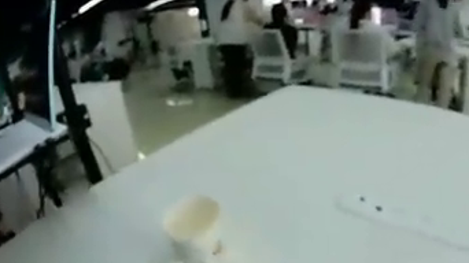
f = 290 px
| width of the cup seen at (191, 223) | 2.1 in. |
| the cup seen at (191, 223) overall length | 3.1 in. |
